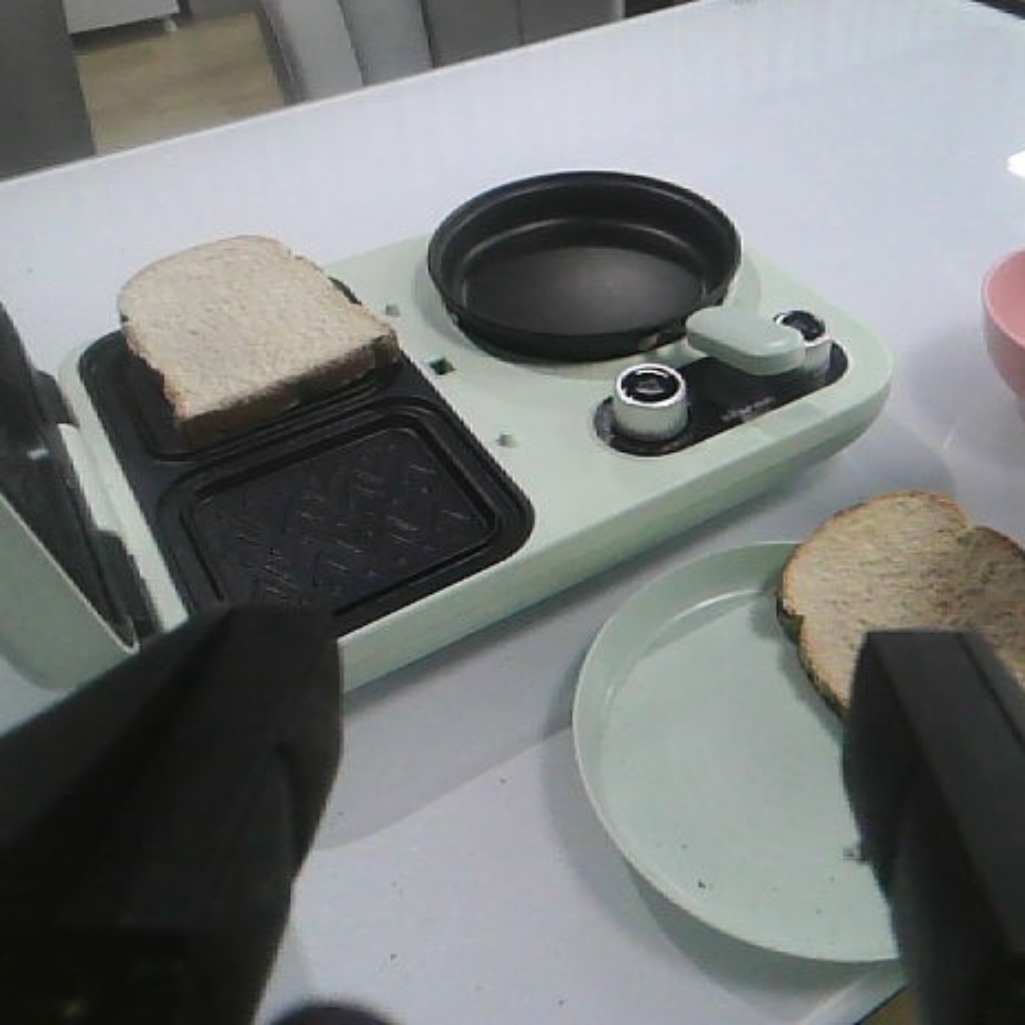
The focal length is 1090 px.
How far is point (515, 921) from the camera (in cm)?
38.3
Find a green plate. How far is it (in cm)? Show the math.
Pixel: (708, 742)
Endpoints: (667, 575), (759, 943)
Span in pixels = sqrt((759 - 667)**2 + (943 - 575)**2) = 379 px
Actual span ~ 15.4 cm
Depth = focal length * actual span / span in pixels = 1090 * 15.4 / 379 = 44.3 cm
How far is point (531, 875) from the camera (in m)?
0.395
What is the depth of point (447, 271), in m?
0.583
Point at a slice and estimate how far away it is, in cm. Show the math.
Pixel: (240, 325)
Endpoints: (154, 367), (333, 284)
Span in pixels = sqrt((333 - 154)**2 + (367 - 284)**2) = 197 px
Actual span ~ 9.7 cm
Depth = focal length * actual span / span in pixels = 1090 * 9.7 / 197 = 53.7 cm
